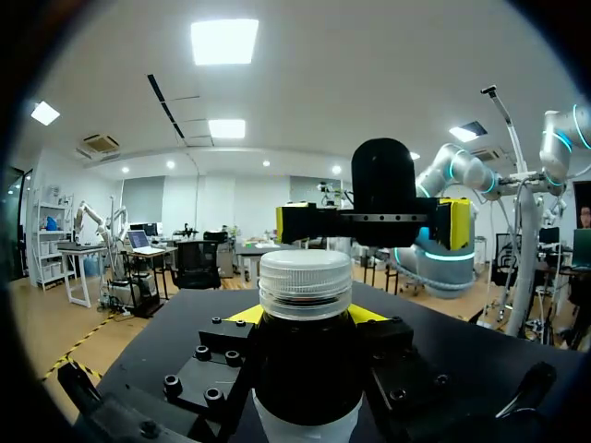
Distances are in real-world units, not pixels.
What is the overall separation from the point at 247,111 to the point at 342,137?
1322 millimetres

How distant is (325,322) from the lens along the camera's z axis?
8.1 centimetres

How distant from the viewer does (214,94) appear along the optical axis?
1.455 metres

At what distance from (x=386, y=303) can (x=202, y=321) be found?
1.682 feet

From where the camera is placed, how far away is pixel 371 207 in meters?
0.198

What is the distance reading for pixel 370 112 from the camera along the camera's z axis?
1.862 meters

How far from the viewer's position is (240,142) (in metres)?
2.505

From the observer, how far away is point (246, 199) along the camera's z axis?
138.61 inches

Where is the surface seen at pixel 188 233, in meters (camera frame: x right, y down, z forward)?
(-1.738, 0.095, 2.676)

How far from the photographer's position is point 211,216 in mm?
3301

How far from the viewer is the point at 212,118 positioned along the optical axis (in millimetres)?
1851

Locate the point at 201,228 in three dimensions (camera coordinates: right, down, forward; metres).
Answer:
(-1.799, 0.027, 3.223)

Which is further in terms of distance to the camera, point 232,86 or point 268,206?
point 268,206

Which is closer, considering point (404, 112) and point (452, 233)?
point (452, 233)

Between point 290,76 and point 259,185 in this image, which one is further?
point 259,185

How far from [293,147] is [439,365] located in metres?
2.950

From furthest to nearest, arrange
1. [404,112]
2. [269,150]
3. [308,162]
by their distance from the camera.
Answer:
[308,162] > [269,150] > [404,112]

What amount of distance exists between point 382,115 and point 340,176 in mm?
1962

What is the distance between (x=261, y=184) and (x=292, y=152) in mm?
1032

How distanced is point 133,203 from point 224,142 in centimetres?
226.2

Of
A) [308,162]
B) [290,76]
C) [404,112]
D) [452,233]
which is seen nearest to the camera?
[452,233]

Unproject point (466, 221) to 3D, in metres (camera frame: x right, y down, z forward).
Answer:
(0.086, -0.003, 0.075)

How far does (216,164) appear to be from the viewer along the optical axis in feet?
9.822
